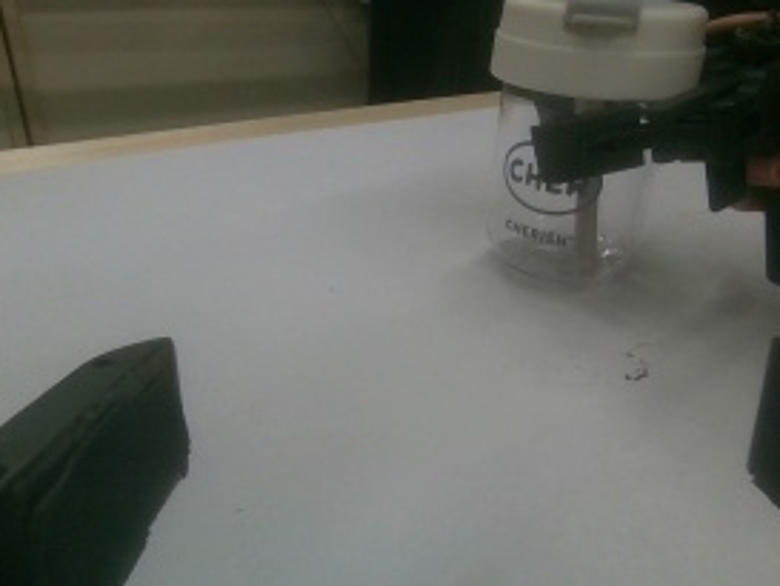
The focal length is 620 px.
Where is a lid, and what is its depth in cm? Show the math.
Position in the image: (587, 47)
Endpoints: (496, 40), (702, 54)
Apparent size = √((702 − 496)² + (54 − 40)²) = 206 px
True size ≈ 7.6 cm
Depth = focal length × true size ÷ apparent size = 620 × 7.6 ÷ 206 = 22.9 cm
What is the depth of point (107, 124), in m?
1.410
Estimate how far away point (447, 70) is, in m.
1.427
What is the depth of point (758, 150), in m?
0.215
